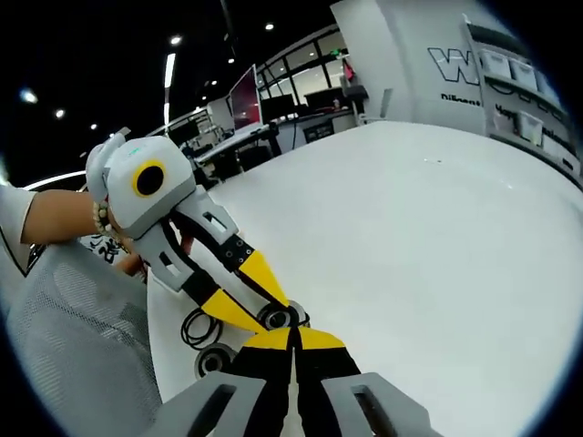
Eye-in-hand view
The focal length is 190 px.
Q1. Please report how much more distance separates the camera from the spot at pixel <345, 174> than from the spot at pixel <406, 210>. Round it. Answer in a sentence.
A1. Taking the spot at pixel <406, 210> as the reference, the spot at pixel <345, 174> is farther away by 13 cm.

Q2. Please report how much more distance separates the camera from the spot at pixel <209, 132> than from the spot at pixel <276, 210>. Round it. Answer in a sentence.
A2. Taking the spot at pixel <276, 210> as the reference, the spot at pixel <209, 132> is farther away by 234 cm.

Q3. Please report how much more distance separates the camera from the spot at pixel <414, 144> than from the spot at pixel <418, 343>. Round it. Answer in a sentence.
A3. Taking the spot at pixel <418, 343> as the reference, the spot at pixel <414, 144> is farther away by 29 cm.

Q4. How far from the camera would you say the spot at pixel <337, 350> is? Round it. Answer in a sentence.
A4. The spot at pixel <337, 350> has a depth from the camera of 8 cm.

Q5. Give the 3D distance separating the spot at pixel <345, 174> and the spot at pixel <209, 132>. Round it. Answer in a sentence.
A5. The straight-line distance between the spot at pixel <345, 174> and the spot at pixel <209, 132> is 312 cm.

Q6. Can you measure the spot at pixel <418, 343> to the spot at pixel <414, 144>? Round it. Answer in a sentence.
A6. The spot at pixel <414, 144> lies at a distance from the spot at pixel <418, 343> of about 47 cm.

